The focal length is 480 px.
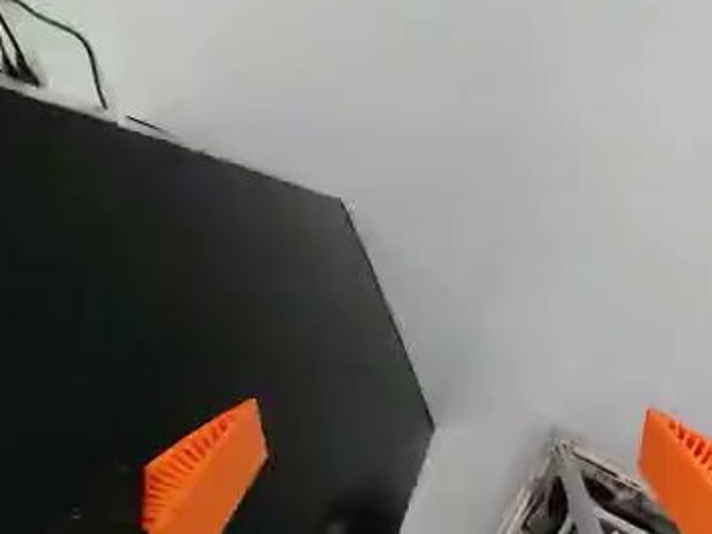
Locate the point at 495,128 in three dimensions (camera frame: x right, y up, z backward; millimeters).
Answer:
(245, 243, -831)

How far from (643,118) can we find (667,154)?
0.242ft

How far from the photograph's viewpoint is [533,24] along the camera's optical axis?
809 mm

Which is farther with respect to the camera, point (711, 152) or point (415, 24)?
point (415, 24)

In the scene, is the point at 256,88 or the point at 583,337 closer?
the point at 583,337

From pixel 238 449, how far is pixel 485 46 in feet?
2.77

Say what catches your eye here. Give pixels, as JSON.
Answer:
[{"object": "black door", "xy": [100, 295]}]

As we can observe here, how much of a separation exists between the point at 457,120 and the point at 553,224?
0.817 feet

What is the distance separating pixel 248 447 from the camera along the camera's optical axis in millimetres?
173

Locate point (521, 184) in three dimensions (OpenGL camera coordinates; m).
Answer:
(0.291, 0.147, -0.818)

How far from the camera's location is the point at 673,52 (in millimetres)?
741

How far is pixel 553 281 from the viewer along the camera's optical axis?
2.631 feet

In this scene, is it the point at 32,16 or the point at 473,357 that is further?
the point at 32,16

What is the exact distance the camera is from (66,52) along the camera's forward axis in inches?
41.70

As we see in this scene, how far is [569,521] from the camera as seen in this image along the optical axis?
511 millimetres

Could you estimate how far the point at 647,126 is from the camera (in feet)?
2.47

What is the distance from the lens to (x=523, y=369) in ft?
2.69
